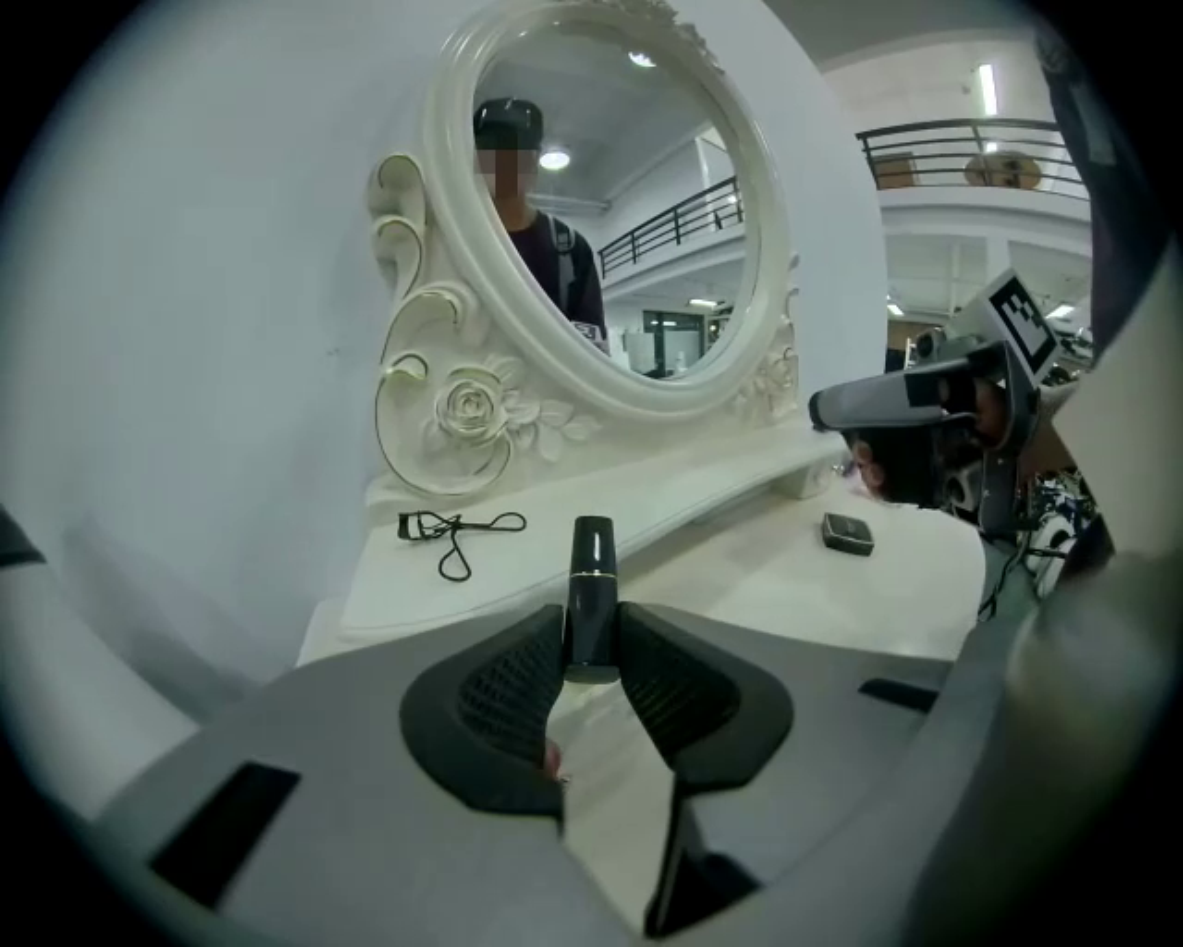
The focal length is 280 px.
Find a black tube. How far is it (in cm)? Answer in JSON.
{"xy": [594, 578], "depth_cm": 10.8}
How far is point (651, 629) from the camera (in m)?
0.078
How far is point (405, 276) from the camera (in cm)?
17.7
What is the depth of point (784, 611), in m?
0.223
